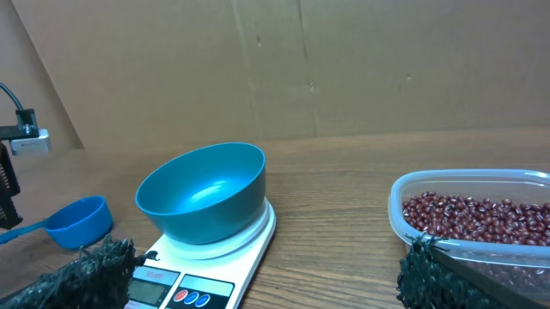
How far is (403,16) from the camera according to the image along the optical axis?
19.30 inches

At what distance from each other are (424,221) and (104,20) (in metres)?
0.816

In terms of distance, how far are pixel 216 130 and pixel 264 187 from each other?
0.421m

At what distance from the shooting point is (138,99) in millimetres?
770

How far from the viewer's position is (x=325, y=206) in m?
0.409

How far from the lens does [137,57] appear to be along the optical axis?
2.327ft

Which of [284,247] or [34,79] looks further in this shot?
[34,79]

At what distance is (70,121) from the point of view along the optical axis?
902 mm

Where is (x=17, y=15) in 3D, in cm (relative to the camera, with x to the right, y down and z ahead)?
(-71.7, -38.9, 77.9)

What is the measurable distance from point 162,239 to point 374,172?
34.2 centimetres

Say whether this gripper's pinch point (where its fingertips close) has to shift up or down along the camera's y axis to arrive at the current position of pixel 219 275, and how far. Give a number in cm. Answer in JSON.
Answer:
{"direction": "down", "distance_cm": 9.9}

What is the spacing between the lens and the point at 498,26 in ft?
1.490

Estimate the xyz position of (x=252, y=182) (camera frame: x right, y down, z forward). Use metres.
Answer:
(-0.022, 0.032, 0.306)

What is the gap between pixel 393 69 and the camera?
534 millimetres

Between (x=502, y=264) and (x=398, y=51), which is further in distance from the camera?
(x=398, y=51)

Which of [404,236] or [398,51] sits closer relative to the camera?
[404,236]

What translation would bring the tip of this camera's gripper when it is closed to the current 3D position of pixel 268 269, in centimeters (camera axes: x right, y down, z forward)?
(-0.5, 10.1, 23.1)

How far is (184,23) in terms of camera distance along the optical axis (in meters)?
0.629

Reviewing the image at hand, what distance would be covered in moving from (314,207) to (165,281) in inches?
8.61

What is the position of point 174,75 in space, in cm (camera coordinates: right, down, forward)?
(-24.8, -19.7, 69.9)

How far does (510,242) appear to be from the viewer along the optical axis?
24.0 cm

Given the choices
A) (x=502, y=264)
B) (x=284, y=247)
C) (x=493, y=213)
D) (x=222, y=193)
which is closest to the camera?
(x=502, y=264)

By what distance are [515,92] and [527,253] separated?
1.372 feet

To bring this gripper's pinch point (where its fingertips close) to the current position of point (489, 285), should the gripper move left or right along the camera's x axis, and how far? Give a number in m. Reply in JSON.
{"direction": "right", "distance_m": 0.051}

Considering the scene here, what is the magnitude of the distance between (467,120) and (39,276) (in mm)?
759

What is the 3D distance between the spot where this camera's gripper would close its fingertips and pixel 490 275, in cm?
22.2

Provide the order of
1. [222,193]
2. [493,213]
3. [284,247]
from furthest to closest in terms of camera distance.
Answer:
1. [222,193]
2. [284,247]
3. [493,213]
